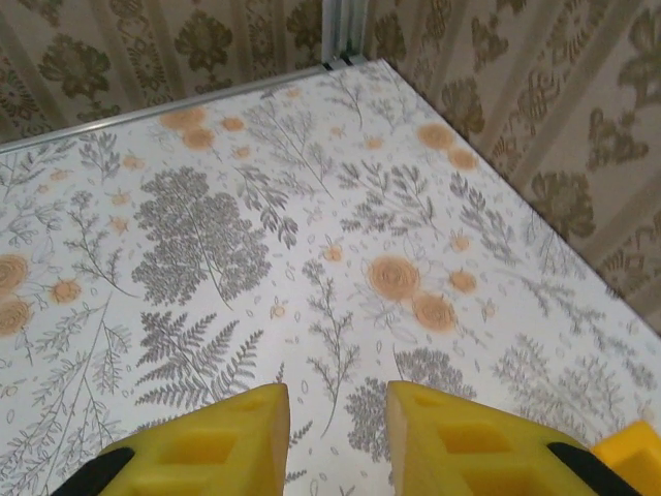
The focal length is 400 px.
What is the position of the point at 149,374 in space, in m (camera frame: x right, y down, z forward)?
(-0.124, 0.086, 0.270)

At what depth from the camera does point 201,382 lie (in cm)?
26.9

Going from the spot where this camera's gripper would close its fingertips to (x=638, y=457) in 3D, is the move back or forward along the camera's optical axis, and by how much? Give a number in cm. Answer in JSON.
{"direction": "forward", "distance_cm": 9.0}

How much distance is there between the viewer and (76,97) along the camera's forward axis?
458 mm

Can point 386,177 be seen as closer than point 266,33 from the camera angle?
Yes

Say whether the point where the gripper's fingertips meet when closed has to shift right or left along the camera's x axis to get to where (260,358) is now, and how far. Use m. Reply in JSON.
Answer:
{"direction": "left", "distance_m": 0.052}

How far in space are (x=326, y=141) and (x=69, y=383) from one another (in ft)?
0.98

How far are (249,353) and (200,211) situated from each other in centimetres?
13.9

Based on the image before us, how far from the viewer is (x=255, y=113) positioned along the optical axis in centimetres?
43.0

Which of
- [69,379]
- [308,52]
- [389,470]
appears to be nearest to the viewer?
[389,470]

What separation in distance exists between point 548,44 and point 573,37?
21 mm

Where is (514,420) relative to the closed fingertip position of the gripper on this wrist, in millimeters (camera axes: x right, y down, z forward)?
(31, -5, -22)

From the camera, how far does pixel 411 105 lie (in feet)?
1.47

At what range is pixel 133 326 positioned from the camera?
11.38 inches

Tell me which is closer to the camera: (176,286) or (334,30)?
(176,286)

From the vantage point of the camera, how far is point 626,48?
0.26 m

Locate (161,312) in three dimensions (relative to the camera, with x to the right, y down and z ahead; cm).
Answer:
(-12.7, 4.8, 29.6)

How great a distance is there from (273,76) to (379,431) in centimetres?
47.2

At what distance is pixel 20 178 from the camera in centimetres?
36.5

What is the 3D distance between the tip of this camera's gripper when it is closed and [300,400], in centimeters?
18.5

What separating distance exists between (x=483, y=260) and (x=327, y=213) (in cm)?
13.8

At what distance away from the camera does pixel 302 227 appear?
34.6 cm

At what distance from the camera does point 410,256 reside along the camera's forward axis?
334mm

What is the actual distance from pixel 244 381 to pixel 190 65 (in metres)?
0.40

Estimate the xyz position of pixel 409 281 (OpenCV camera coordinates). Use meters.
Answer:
(0.060, 0.027, 0.320)

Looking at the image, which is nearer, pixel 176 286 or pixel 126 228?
pixel 176 286

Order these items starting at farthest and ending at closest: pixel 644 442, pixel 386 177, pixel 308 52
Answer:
pixel 308 52 → pixel 386 177 → pixel 644 442
